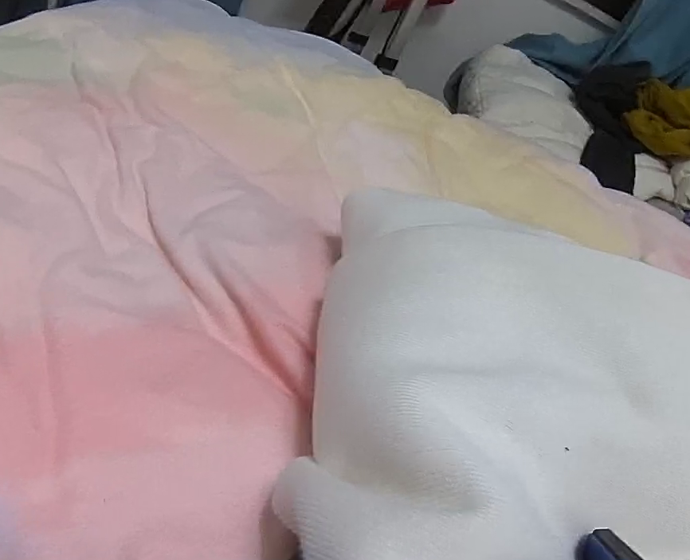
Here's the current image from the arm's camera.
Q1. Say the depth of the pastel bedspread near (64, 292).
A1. 0.210 m

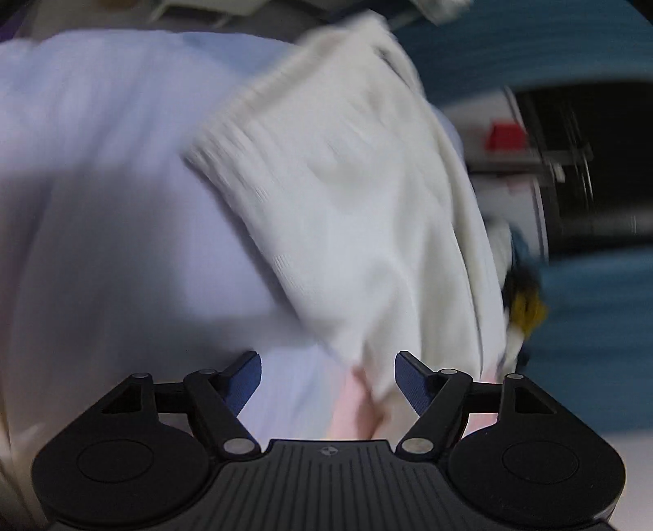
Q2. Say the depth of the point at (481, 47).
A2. 1.229 m

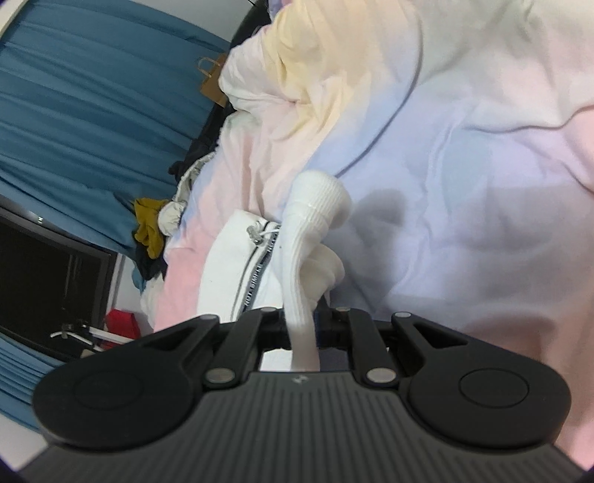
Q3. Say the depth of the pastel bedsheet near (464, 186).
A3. 0.131 m

